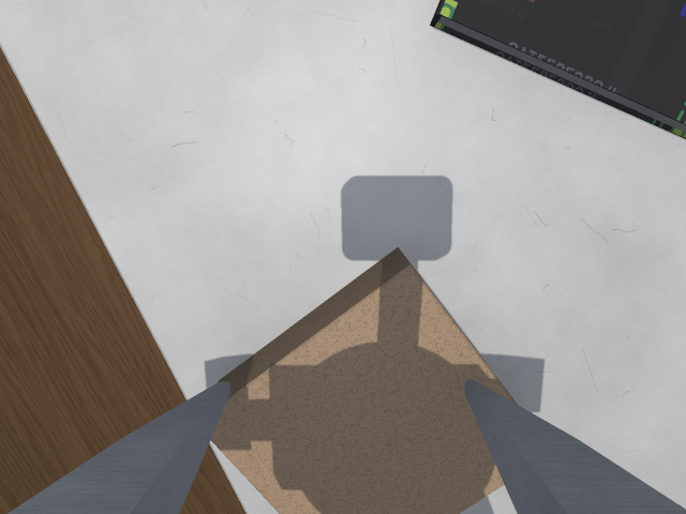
From where the picture was taken, the spot at column 108, row 304 is about 1155 mm away.
Measured point to point, the box located at column 363, row 406 and the spot at column 478, row 239 are 89 mm apart.
Comparing the spot at column 25, row 149 with the box located at column 363, row 406, the nearer to the camera is the box located at column 363, row 406.
Relative to the camera, the spot at column 478, row 239 sits at a depth of 198 mm.
